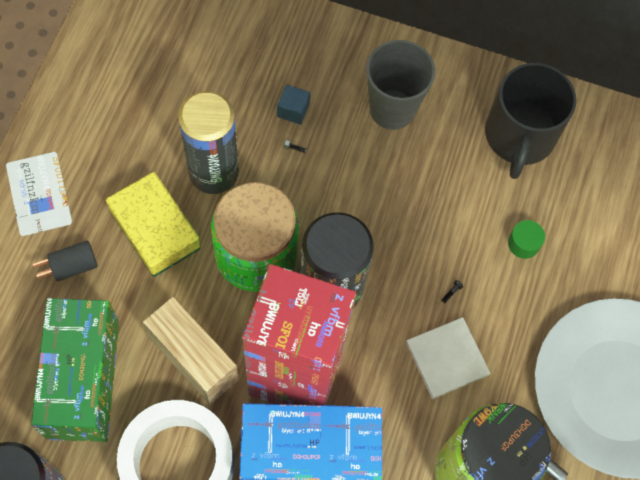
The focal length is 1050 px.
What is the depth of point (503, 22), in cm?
137.4
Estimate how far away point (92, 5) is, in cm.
119.1
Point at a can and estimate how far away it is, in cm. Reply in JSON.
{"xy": [338, 251], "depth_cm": 96.5}
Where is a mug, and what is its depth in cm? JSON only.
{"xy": [532, 107], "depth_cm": 116.1}
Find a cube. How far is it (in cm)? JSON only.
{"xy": [293, 104], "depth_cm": 112.4}
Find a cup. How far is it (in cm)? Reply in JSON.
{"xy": [400, 80], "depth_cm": 114.5}
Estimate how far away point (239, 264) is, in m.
1.002
